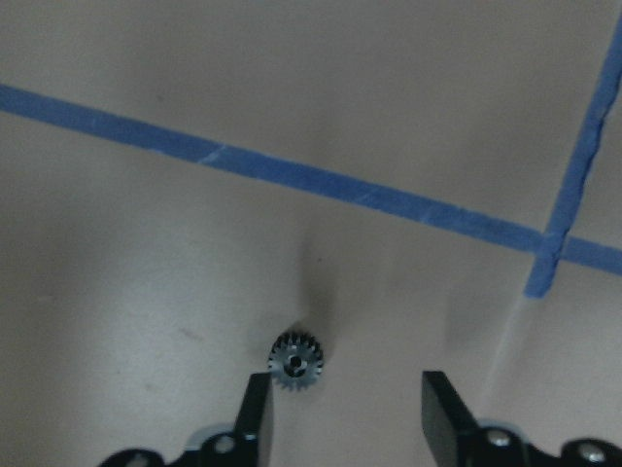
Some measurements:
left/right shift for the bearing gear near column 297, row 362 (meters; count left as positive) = 0.018
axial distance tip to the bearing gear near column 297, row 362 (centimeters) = 3.2
